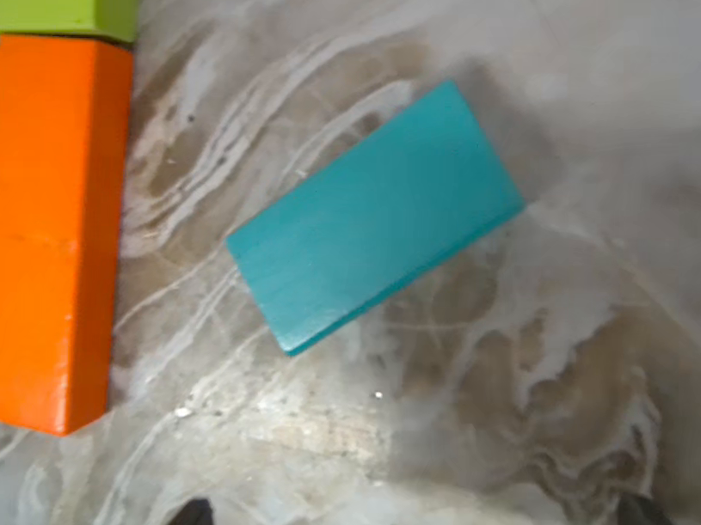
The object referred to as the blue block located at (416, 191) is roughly 2.3 in long.
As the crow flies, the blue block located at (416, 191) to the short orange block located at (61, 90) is 3.5 in.
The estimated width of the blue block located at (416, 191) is 1.1 in.
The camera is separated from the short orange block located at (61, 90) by 5.3 in.
